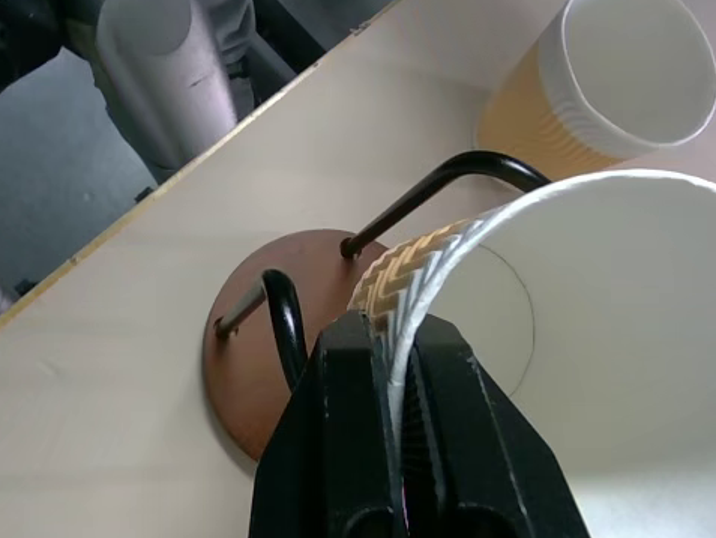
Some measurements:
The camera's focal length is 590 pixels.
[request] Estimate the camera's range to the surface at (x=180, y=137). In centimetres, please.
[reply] Close to 45.7 centimetres.
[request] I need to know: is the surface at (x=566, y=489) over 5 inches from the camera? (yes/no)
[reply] No
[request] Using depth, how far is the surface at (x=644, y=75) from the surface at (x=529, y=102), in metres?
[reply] My estimate is 0.063 metres.
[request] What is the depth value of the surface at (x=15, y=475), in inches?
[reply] It's 8.4 inches away.
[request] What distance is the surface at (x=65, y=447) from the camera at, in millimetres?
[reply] About 220 millimetres from the camera.
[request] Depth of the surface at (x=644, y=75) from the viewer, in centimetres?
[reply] Maybe 26.7 centimetres.
